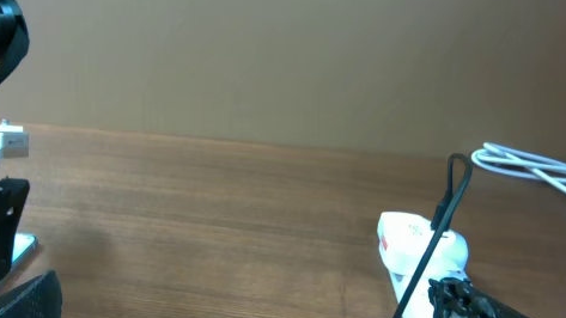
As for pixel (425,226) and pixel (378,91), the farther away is pixel (378,91).
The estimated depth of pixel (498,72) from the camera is 60.1cm.
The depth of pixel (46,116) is 63.2cm.
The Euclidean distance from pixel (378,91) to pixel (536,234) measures 27.8cm.
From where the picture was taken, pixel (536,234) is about 48.6cm away.
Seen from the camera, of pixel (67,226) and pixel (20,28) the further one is pixel (67,226).
